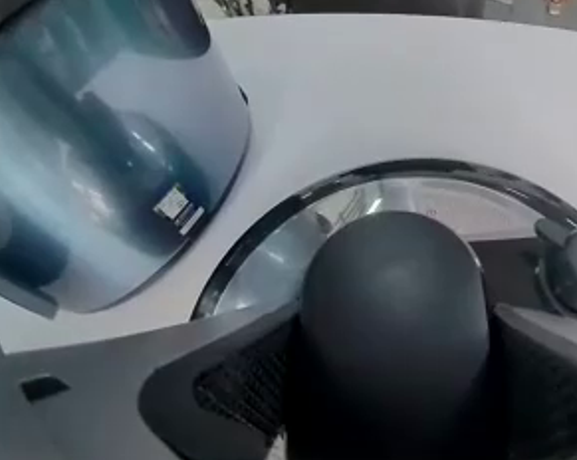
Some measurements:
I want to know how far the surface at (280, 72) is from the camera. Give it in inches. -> 12.1
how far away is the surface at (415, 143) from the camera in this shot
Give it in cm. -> 19.8
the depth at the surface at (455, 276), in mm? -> 91
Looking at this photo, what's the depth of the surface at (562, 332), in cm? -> 6.1
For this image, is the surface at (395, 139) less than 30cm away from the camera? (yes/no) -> yes
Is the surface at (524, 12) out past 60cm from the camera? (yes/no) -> yes
